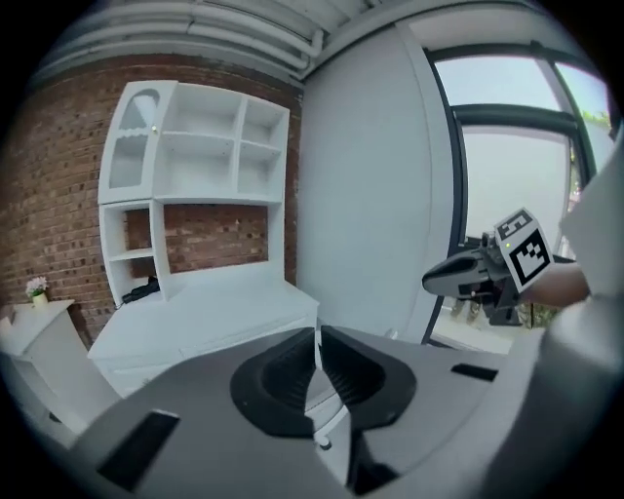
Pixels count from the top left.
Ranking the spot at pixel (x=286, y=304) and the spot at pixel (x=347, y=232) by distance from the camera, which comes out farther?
The spot at pixel (x=347, y=232).
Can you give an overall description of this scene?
A white hutch with open shelves and one glass-fronted door stands against a brick wall, with a smaller white piece of furniture holding flowers to its left. To the right are a plain pale wall, large dark-framed windows, and a second gripper-like device with black-and-white square markers. Dark gripper fingers fill the bottom of the view.
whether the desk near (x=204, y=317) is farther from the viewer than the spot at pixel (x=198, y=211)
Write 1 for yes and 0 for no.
0
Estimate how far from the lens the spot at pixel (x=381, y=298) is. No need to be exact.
76 cm.
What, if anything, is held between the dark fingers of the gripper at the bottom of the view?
Nothing that can be seen
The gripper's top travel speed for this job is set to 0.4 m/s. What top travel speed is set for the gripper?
0.4 m/s
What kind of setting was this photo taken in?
It was taken indoors, in a room with a brick wall and large dark-framed windows.
